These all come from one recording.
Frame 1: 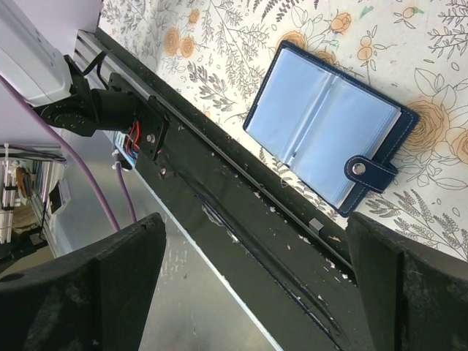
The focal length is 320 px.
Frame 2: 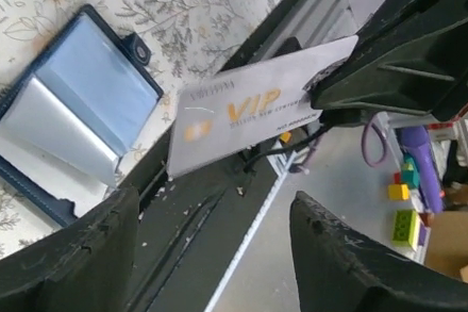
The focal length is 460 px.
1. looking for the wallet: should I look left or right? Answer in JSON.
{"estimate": "left"}
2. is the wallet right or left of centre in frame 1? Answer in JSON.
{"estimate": "right"}
